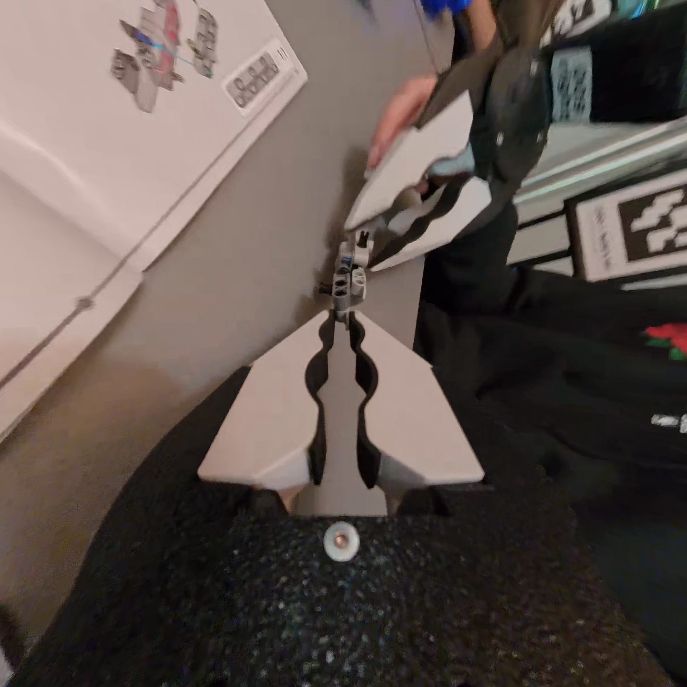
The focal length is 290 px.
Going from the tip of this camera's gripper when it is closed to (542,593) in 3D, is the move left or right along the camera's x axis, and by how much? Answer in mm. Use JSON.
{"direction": "right", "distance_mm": 31}

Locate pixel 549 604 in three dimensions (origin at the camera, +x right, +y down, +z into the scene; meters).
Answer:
(0.031, 0.039, 0.043)

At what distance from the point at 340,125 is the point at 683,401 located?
376mm

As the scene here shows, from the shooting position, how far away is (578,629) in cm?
4.1

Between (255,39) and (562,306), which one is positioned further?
(562,306)

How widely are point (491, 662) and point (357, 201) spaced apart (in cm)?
18.4

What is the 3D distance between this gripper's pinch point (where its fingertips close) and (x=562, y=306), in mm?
332

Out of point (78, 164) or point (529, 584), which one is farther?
point (78, 164)

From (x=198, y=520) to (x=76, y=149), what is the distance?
119 mm

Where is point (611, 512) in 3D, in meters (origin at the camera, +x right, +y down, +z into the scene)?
(0.209, 0.132, 0.225)

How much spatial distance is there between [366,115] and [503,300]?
27.9 cm

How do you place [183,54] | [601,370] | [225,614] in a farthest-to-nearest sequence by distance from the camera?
[601,370]
[183,54]
[225,614]

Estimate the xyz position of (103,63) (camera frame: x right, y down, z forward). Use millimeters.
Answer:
(-86, -100, 103)

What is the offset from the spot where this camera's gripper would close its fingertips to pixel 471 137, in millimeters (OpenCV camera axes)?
(86, -124, 41)

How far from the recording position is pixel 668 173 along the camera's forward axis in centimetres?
61.3

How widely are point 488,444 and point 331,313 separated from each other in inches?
3.13

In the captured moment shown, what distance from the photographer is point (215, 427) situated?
0.075 meters

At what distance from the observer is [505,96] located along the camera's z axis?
0.175 metres

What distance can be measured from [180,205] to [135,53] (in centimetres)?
6.0

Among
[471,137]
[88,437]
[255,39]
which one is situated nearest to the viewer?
[88,437]

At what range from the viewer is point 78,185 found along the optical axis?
9.2cm

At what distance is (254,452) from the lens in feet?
0.227

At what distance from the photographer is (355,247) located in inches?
6.46

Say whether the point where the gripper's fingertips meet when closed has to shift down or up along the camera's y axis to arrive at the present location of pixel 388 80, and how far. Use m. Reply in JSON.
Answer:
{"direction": "up", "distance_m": 0.287}

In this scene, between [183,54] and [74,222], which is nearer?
[74,222]

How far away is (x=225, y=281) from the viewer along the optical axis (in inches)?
5.28

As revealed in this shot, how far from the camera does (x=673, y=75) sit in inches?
5.11
